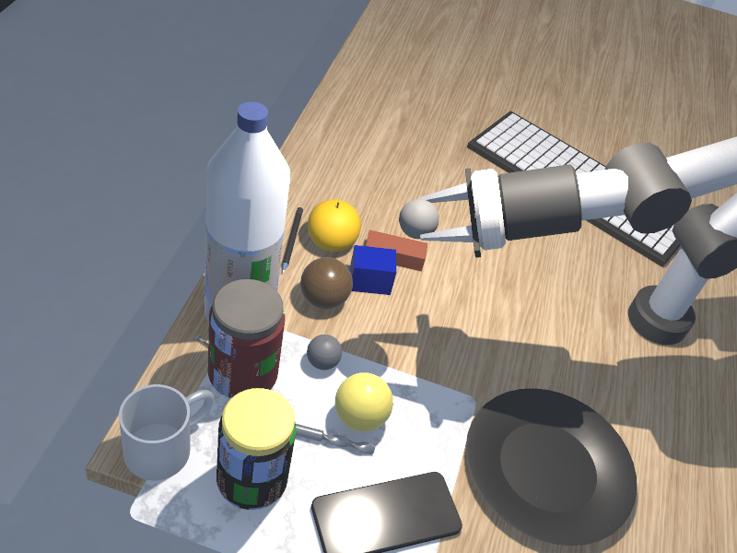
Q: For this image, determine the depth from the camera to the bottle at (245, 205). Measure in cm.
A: Around 86.0 cm.
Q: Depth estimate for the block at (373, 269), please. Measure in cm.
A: Somewhere near 107.1 cm.
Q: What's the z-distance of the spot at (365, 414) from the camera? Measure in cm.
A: Roughly 91.6 cm from the viewpoint.
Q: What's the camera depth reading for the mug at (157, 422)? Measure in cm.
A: Depth: 92.0 cm.
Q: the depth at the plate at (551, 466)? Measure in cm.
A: Somewhere near 96.4 cm.
